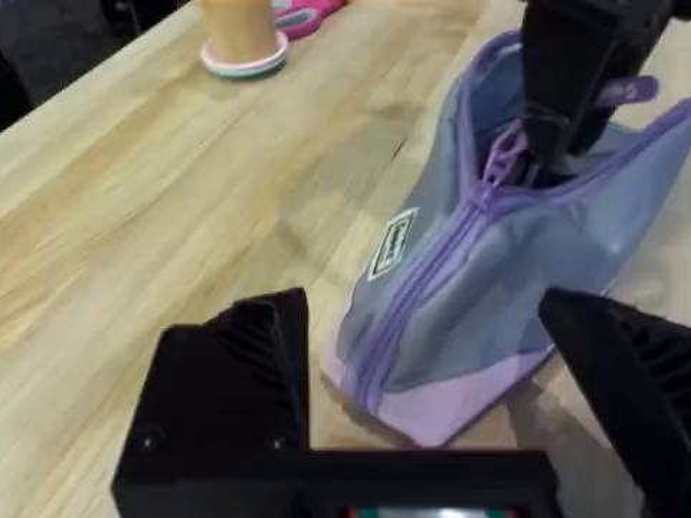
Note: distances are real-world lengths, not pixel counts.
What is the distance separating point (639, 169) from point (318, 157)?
0.214 m

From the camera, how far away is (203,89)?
0.460 meters

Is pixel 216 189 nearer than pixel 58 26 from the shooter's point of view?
Yes

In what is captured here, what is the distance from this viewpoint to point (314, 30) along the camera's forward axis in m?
0.527

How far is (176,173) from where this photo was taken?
0.379 metres

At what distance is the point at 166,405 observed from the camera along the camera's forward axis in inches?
5.49

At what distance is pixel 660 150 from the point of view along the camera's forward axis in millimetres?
240

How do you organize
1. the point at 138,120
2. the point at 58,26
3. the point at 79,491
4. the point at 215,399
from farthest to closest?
1. the point at 58,26
2. the point at 138,120
3. the point at 79,491
4. the point at 215,399

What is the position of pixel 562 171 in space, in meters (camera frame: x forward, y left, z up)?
(0.233, -0.093, 0.037)

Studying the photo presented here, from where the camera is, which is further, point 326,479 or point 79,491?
point 79,491

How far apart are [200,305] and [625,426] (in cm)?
21.8

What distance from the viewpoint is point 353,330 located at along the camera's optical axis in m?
0.230

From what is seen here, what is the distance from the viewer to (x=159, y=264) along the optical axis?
0.319m

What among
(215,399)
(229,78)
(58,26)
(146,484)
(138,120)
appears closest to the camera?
(146,484)

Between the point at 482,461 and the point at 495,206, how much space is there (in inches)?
4.83

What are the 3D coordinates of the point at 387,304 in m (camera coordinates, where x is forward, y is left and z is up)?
(0.216, -0.017, -0.019)

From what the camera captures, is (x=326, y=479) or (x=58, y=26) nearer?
(x=326, y=479)

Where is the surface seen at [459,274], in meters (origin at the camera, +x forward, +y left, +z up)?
(0.209, -0.044, -0.006)

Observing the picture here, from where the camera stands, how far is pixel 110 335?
0.282 m

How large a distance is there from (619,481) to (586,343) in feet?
0.331

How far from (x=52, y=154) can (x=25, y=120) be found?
0.224 ft

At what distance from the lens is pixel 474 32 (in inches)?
20.24

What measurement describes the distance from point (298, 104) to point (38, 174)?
212 mm
